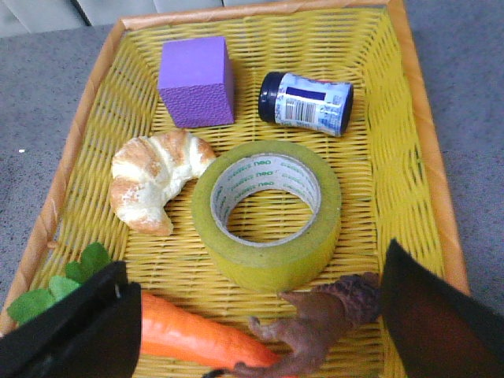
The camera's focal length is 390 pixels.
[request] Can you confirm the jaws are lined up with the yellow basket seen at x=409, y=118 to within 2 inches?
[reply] No.
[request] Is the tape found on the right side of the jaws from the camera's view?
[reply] Yes.
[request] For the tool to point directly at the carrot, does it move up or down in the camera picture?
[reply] Down.
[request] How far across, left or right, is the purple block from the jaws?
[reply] Left by 2.0 inches.
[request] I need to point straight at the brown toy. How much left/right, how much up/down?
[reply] Right by 1.7 inches; down by 3.8 inches.
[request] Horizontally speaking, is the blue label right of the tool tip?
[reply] Yes.
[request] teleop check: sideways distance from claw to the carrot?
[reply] Left by 1.5 inches.
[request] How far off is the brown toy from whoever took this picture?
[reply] 9.5 inches.
